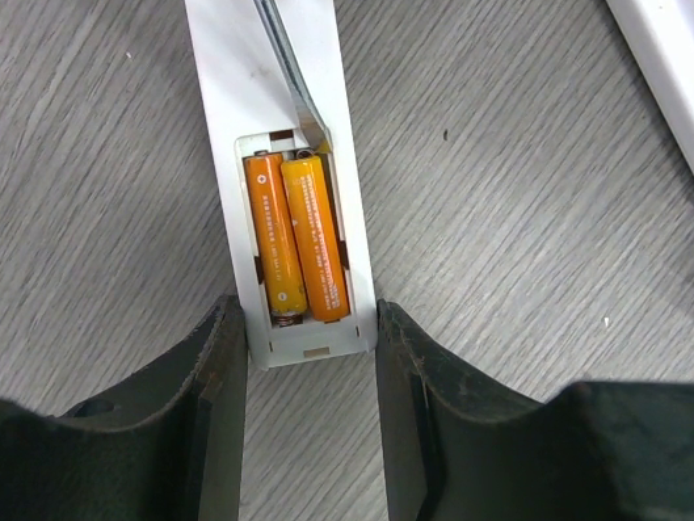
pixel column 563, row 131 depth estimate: 0.151 m.
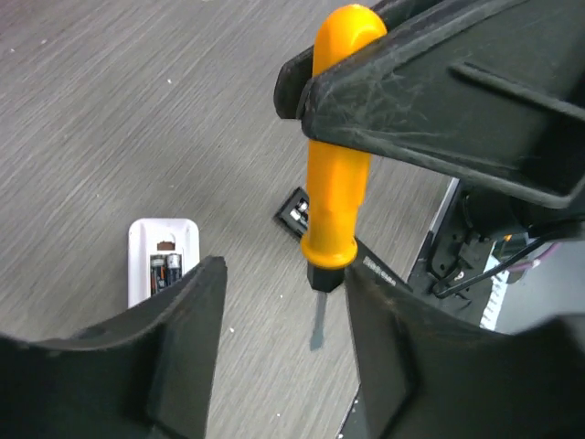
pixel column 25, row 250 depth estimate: 0.235 m.
